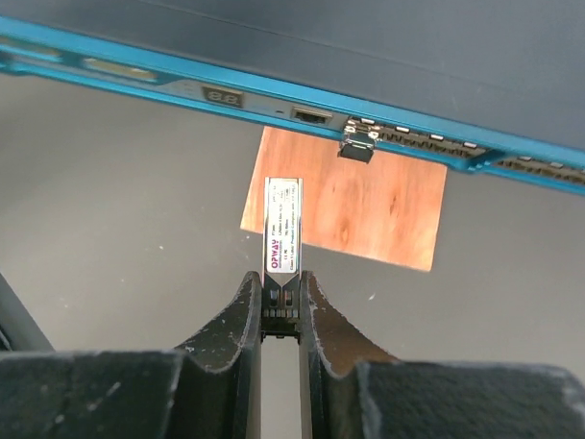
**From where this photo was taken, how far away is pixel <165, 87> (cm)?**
roughly 14.9 cm

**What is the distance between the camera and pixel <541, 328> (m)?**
roughly 0.447 m

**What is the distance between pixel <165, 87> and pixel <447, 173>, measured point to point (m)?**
roughly 0.385 m

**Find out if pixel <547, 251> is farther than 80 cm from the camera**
no

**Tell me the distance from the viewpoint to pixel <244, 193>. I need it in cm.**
roughly 42.1 cm

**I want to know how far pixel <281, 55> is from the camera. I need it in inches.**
roughly 5.0 in

